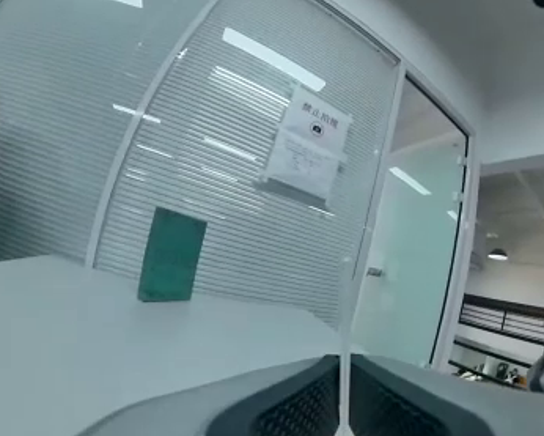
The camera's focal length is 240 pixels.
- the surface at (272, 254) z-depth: 1014 millimetres
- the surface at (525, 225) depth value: 2944 millimetres
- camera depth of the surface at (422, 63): 1390 millimetres
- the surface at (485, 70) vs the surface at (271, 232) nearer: the surface at (271, 232)
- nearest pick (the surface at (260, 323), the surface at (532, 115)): the surface at (260, 323)
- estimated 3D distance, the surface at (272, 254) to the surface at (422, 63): 1749 millimetres
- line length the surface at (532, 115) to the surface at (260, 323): 2593 millimetres
